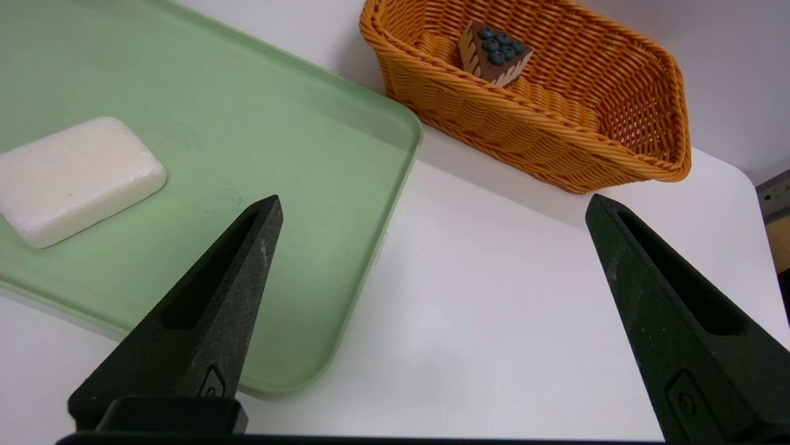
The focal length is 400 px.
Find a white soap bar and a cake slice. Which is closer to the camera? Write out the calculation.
White soap bar: pixel (81, 173), depth ≈ 24.7 cm
Cake slice: pixel (495, 54), depth ≈ 36.4 cm
Depths: 24.7 < 36.4
Answer: white soap bar
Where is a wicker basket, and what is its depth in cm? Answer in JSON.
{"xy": [580, 136], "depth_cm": 30.3}
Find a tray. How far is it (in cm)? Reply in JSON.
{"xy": [259, 128], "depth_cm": 33.2}
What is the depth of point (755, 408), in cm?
6.1
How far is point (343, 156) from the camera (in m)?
0.340
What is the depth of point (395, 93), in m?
0.363
